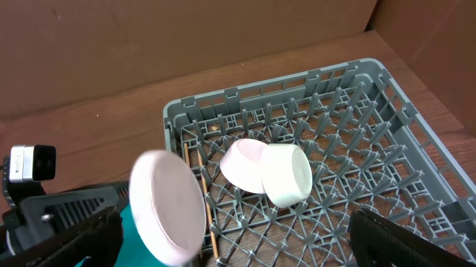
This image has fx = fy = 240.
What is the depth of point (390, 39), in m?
0.677
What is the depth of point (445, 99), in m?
0.565
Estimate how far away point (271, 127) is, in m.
0.567
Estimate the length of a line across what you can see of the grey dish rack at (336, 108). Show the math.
True size ≈ 48.3 cm
Edges: (193, 166), (455, 159)
Size in pixels = √((455 - 193)² + (166 - 159)²) = 262 px
